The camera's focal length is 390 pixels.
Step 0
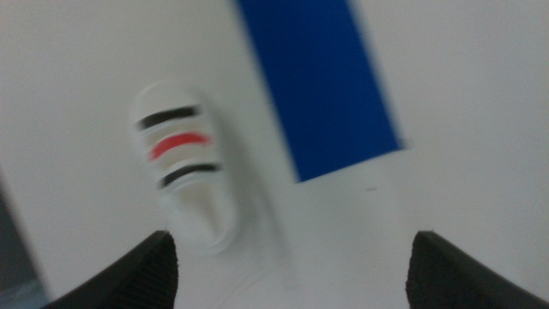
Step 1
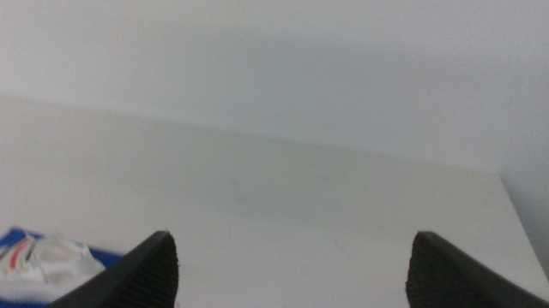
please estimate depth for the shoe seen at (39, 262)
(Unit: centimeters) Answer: 37.4
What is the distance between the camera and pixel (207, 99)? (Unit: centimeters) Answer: 66.8
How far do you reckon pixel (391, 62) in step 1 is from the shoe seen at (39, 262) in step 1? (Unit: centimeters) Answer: 50.7
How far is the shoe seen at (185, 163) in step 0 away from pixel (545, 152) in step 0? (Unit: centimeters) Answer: 32.8
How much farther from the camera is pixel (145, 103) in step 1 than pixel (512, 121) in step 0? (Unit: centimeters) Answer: 34.5
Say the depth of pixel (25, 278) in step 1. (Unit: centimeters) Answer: 37.2
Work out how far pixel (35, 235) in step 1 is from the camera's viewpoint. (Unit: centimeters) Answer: 45.9
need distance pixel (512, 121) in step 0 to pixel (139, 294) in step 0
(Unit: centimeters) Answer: 36.5
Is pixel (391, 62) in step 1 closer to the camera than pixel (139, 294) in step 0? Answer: No
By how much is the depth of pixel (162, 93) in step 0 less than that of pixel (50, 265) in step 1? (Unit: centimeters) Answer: 12.9
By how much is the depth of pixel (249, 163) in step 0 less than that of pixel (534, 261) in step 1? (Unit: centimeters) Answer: 13.5
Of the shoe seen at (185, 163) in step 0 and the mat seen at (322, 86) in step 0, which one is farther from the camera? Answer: mat
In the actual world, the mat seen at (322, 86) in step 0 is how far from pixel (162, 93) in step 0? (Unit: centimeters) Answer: 13.4
